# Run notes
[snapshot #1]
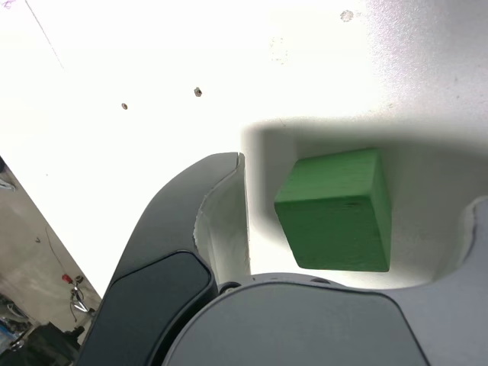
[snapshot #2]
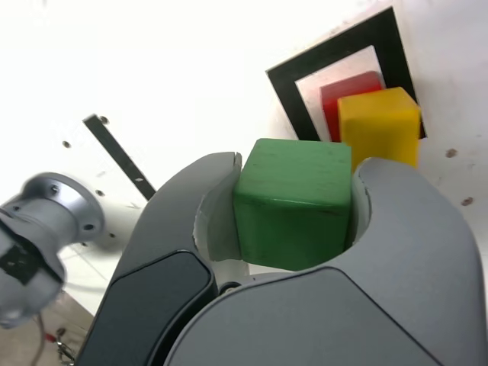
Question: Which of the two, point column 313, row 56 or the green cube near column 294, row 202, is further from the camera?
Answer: point column 313, row 56

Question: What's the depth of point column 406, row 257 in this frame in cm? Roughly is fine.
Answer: 6 cm

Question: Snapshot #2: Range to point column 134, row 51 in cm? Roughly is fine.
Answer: 25 cm

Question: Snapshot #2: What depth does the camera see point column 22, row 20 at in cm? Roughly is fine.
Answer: 26 cm

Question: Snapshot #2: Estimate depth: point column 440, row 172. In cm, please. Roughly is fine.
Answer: 26 cm

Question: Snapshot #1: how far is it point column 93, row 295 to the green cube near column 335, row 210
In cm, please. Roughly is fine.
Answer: 285 cm

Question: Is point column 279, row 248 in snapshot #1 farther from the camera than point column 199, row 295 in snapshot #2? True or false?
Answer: true

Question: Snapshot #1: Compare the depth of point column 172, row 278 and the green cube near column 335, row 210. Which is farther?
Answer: the green cube near column 335, row 210

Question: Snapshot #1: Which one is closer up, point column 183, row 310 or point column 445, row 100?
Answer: point column 183, row 310

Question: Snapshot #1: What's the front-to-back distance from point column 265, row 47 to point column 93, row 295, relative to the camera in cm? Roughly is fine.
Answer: 235 cm

